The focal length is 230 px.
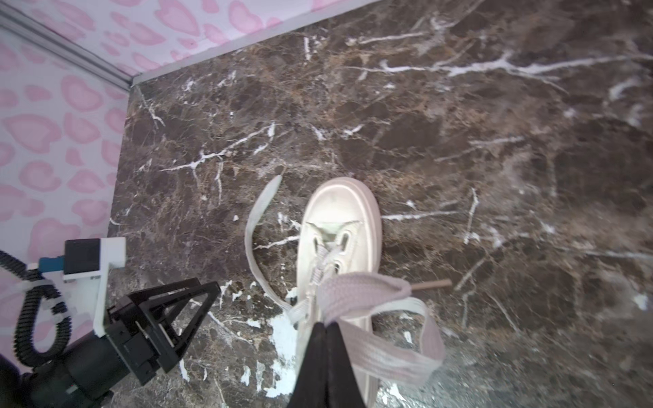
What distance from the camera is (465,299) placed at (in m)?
0.235

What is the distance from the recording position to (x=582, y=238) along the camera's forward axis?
0.205 meters

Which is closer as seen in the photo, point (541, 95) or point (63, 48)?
point (541, 95)

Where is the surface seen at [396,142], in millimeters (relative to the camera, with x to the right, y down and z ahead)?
(88, -72, 282)

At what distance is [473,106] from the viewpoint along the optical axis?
0.253 meters

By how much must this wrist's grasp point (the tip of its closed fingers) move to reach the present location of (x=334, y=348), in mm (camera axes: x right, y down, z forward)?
(4, -5, -18)

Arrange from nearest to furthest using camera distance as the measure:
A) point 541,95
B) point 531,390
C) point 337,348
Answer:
point 337,348, point 531,390, point 541,95

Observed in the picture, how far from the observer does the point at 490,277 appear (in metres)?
0.229

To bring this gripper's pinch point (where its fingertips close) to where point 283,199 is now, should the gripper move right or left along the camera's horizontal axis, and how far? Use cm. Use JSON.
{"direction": "left", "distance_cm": 6.1}

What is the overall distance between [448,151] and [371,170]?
0.288 ft

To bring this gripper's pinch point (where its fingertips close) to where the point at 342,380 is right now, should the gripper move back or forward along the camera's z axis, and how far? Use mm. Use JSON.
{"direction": "back", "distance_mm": 30}

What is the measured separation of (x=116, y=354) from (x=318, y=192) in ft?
0.827

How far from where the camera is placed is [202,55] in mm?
459

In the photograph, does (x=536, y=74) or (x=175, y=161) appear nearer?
(x=536, y=74)

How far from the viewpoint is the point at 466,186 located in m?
0.247

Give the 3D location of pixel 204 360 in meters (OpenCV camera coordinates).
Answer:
(-0.190, 0.228, 0.357)

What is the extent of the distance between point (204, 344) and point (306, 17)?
518mm

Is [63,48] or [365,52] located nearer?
[365,52]

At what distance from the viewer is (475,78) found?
0.256m

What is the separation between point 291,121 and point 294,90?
47 millimetres

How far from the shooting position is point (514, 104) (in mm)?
238

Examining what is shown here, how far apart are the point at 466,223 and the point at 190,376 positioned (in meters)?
0.452

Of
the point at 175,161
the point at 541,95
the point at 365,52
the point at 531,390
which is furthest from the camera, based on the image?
the point at 175,161

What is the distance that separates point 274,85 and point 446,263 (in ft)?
1.129

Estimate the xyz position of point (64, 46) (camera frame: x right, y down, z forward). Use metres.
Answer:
(-0.550, -0.312, 0.481)

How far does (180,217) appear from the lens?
421 mm

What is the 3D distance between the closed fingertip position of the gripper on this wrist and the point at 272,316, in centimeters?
25.5
